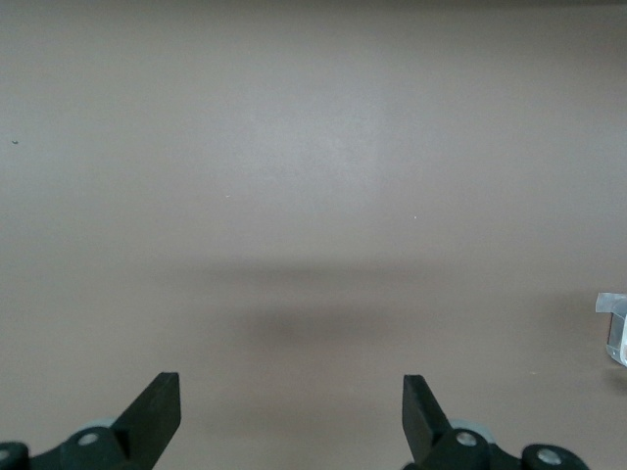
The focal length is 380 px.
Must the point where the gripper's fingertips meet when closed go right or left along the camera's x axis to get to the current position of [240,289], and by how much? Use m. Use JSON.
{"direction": "left", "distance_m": 0.104}

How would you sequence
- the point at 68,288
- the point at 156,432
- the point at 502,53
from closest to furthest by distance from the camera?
the point at 156,432 → the point at 502,53 → the point at 68,288

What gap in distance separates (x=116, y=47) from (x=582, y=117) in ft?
2.211

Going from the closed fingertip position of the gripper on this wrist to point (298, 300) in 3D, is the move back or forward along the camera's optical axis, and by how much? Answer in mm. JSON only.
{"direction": "forward", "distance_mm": 408}

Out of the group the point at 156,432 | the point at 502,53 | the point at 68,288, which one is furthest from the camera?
the point at 68,288

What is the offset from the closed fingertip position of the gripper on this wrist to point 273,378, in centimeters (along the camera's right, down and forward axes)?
(-5.6, 15.3, 42.1)

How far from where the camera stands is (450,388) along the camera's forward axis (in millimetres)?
588

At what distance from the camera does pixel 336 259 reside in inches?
22.27

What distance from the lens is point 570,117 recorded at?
54.4cm

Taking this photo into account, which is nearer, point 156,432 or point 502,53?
point 156,432

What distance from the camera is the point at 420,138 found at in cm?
54.7

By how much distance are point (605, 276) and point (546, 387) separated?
19.3cm

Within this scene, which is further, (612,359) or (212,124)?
(612,359)

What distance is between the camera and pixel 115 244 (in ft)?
1.842

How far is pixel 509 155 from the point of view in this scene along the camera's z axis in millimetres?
550

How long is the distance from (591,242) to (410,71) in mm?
370

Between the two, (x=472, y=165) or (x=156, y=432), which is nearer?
(x=156, y=432)

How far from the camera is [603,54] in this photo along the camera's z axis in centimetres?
53.5

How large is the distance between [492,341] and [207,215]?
47.2 cm

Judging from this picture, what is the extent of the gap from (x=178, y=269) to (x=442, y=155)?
1.388 ft

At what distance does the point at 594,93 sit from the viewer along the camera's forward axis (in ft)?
1.773

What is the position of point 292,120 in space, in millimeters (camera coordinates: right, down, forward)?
(-35, -169, 543)

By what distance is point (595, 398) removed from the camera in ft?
1.942

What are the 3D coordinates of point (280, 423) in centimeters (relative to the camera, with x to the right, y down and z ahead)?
(-5.6, 29.0, 59.3)

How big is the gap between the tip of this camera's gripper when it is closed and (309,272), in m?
0.403

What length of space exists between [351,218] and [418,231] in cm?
10.2

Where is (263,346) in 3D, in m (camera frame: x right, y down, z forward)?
(-0.082, 0.163, 0.579)
